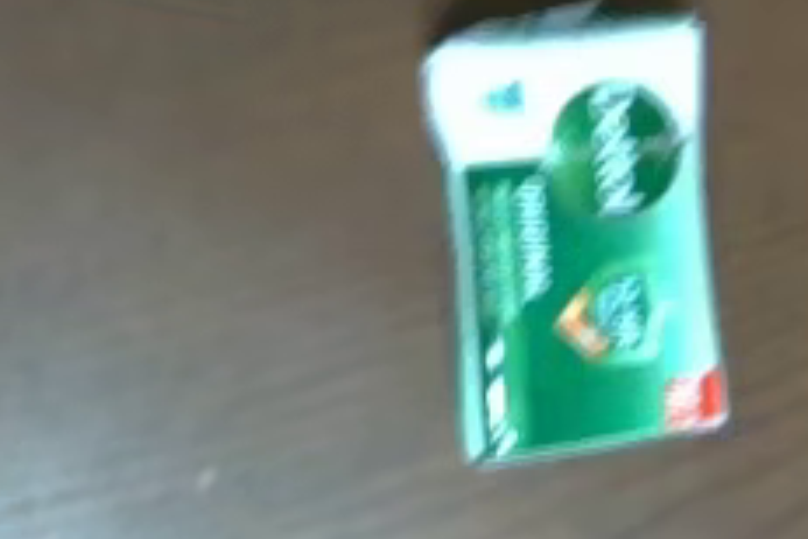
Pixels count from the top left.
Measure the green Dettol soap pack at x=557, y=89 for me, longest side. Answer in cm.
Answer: approx. 9.0 cm
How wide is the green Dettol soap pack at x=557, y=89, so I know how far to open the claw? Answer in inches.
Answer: approx. 2.0 in
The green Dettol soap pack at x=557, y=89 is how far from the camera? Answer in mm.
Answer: approx. 225 mm
